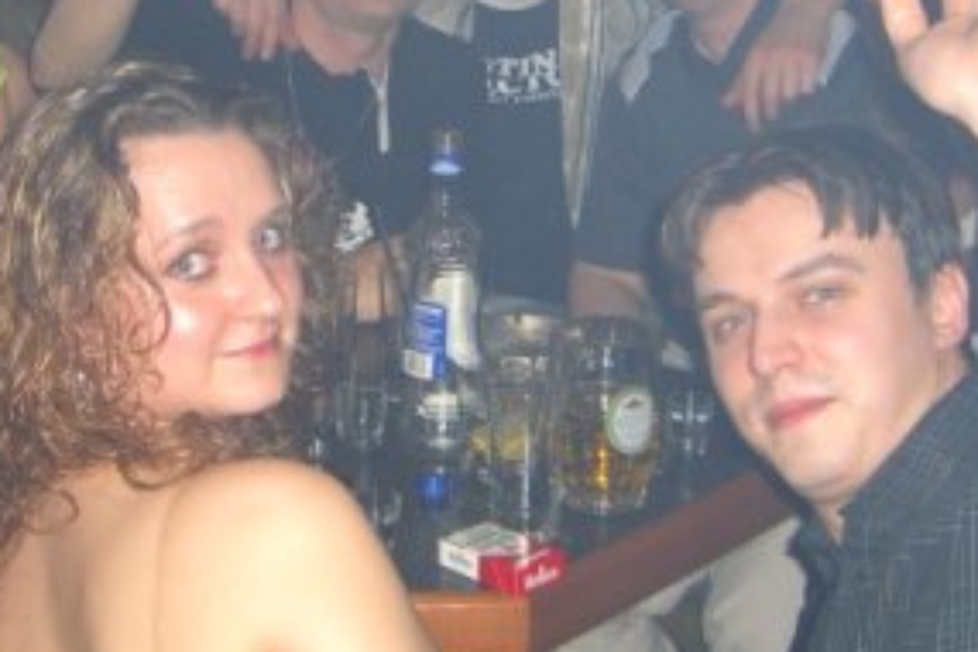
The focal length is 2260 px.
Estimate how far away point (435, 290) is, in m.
2.080
